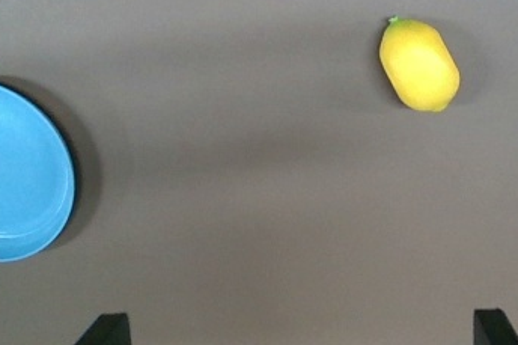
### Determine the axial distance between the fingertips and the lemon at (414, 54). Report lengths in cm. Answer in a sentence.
Along where the gripper points, the separation between its tips and the lemon at (414, 54) is 33.4 centimetres.

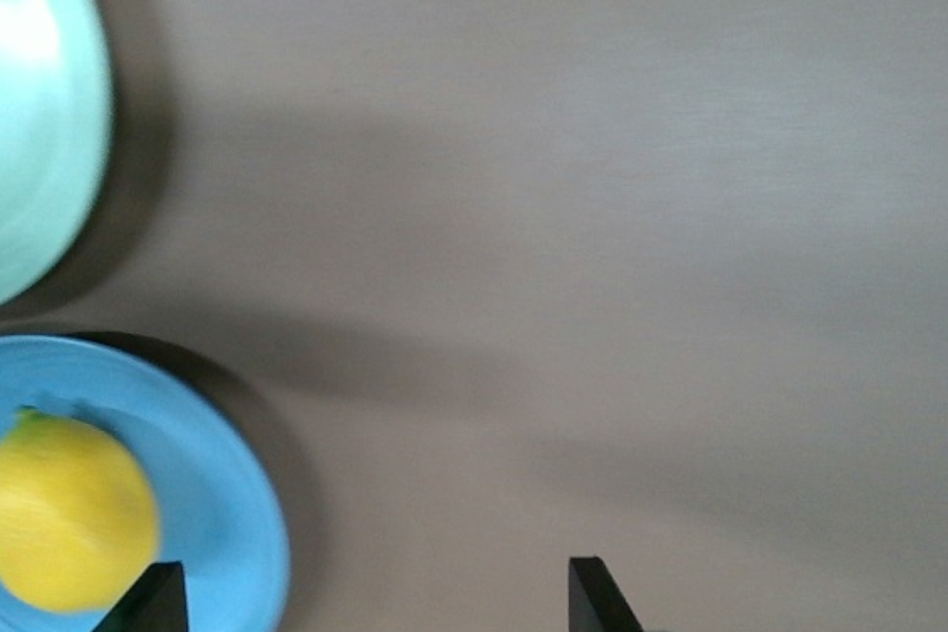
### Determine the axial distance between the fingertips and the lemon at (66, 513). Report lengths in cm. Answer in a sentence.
Along where the gripper points, the separation between its tips and the lemon at (66, 513) is 9.6 centimetres.

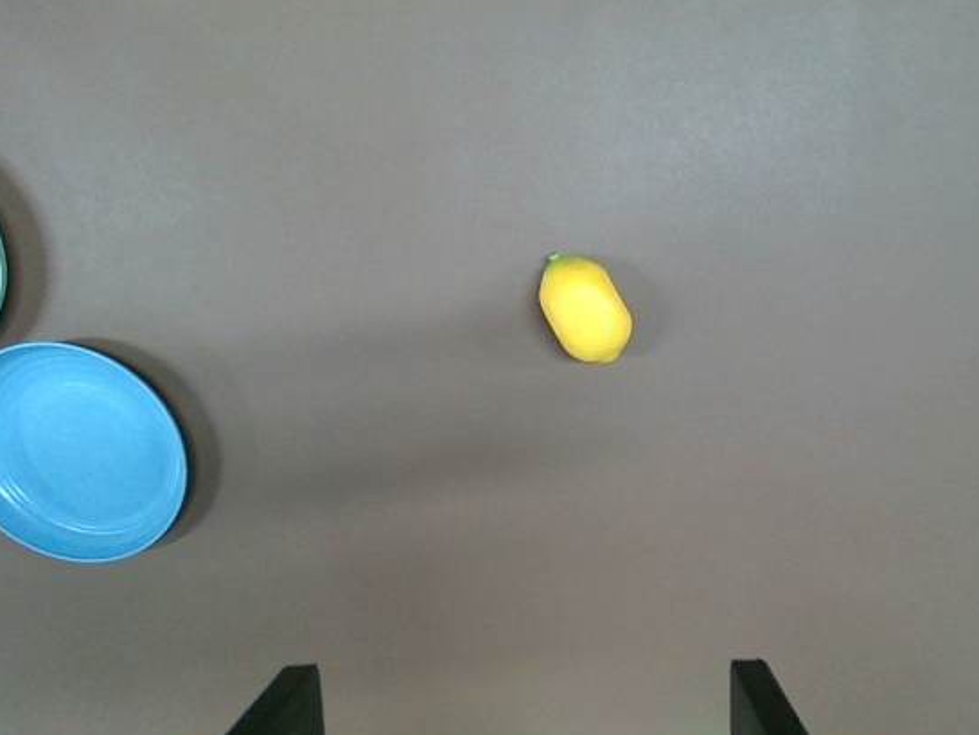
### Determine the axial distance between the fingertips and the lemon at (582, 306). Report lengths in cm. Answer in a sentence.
Along where the gripper points, the separation between its tips and the lemon at (582, 306) is 35.8 centimetres.

